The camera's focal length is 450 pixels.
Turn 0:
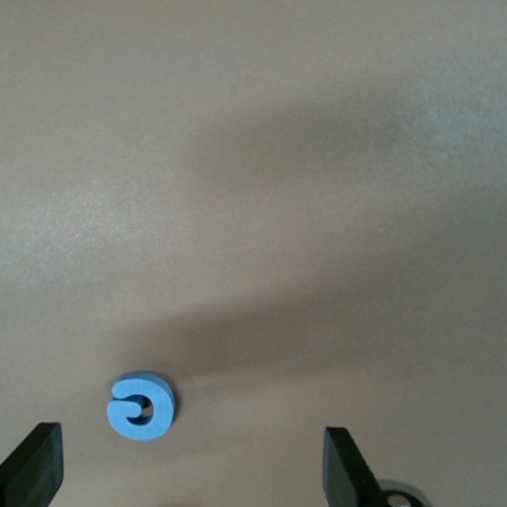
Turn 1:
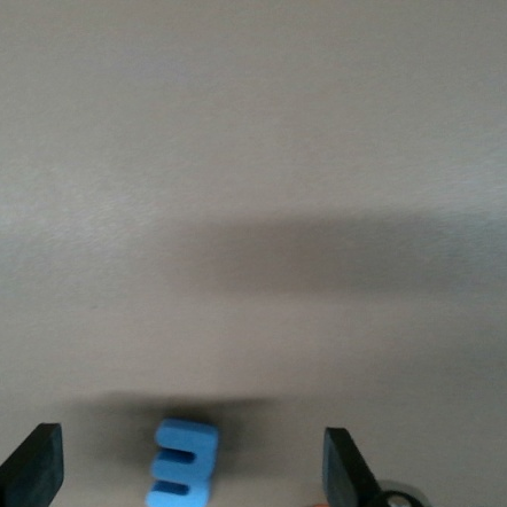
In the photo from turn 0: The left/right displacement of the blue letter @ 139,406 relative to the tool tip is 2.9 centimetres left.
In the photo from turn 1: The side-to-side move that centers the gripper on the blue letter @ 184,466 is 0.5 centimetres left.
